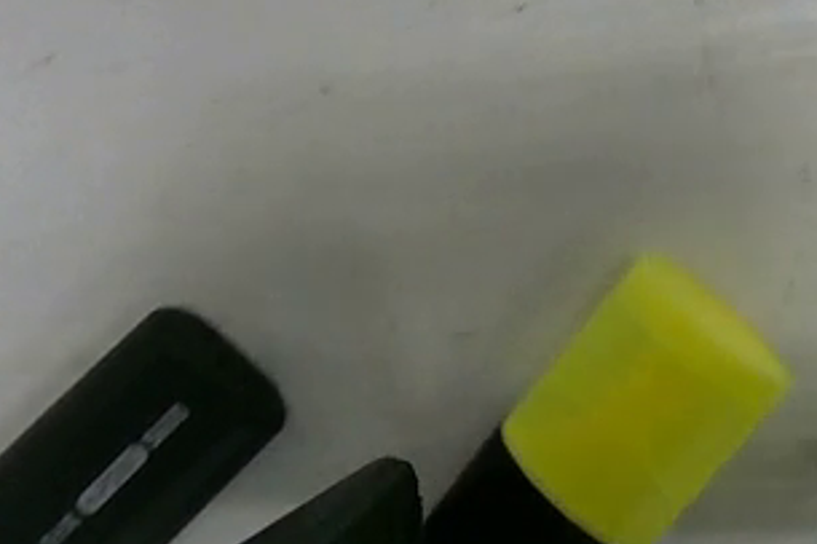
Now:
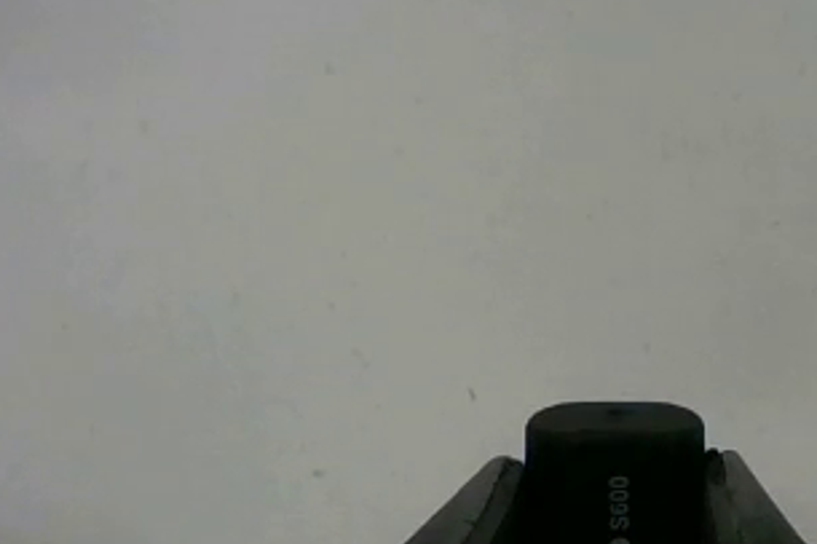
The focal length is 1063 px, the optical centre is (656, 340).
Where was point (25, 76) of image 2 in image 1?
out of view
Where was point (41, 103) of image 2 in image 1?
out of view
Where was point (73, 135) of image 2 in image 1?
out of view
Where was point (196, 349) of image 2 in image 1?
out of view
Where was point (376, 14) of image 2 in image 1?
out of view
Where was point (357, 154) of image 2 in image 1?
out of view
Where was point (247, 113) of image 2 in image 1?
out of view
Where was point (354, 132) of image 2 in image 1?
out of view
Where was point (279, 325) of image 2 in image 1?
out of view
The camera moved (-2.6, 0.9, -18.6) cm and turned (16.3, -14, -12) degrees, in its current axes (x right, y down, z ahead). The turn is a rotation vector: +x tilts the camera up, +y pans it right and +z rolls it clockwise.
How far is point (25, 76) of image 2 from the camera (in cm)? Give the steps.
Match in image 1: out of view, so can't triangulate
Estimated depth ~ 43.2 cm
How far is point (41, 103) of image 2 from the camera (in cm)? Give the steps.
Match in image 1: out of view, so can't triangulate
Estimated depth ~ 43.0 cm
